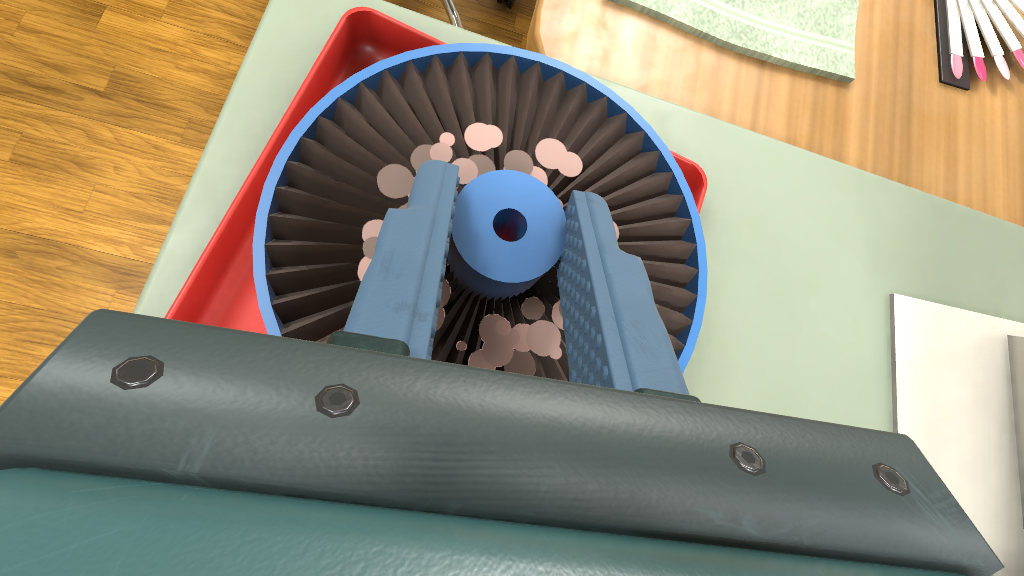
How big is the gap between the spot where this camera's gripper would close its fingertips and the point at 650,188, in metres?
0.056

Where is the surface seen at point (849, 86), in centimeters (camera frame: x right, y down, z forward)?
(25.8, -15.4, 40.2)

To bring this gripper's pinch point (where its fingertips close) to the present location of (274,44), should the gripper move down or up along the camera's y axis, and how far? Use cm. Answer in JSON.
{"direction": "up", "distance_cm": 10.3}

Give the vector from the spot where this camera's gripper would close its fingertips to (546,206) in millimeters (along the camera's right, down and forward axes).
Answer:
(10, 1, -6)

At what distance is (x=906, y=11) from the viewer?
434 millimetres

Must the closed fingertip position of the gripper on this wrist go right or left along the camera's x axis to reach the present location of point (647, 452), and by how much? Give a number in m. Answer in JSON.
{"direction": "right", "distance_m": 0.017}

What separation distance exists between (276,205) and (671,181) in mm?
126

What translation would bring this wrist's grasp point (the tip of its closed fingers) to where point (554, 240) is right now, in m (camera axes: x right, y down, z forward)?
(0.012, 0.010, -0.008)

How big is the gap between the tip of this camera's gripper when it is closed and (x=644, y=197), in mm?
56

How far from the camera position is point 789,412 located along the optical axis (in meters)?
0.287

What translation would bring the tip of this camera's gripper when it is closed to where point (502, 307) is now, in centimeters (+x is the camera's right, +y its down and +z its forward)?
(-0.2, 2.9, 0.4)

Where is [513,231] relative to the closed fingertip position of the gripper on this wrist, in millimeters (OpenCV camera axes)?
(1, 6, 5)

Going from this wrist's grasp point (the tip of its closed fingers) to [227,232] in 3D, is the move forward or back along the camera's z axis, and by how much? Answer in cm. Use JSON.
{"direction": "forward", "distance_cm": 7.2}

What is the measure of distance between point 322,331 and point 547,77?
0.113 metres

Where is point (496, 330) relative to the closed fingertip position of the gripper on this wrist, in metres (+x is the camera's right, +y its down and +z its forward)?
(-0.004, 0.035, 0.002)

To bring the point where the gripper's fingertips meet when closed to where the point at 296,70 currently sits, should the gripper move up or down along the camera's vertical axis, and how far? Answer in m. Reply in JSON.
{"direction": "up", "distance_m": 0.089}

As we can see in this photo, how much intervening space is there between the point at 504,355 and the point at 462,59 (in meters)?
0.097

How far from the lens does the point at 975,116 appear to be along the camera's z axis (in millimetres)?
423

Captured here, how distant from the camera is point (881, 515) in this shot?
6.4cm

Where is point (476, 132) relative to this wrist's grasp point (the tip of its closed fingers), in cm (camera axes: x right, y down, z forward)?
(-1.0, -2.6, 1.4)
